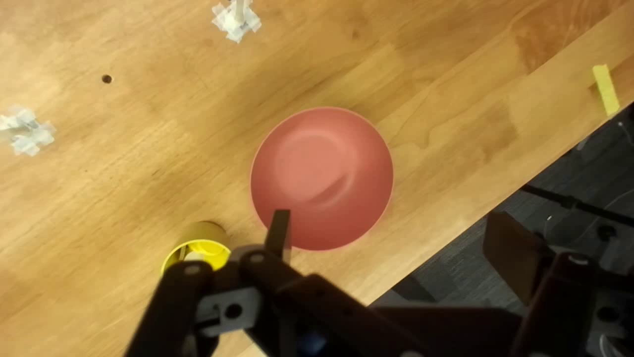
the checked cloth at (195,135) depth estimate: Not visible.
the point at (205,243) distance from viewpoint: 417 millimetres.
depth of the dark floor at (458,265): 1531 millimetres.
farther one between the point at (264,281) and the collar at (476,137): Can't see any collar.
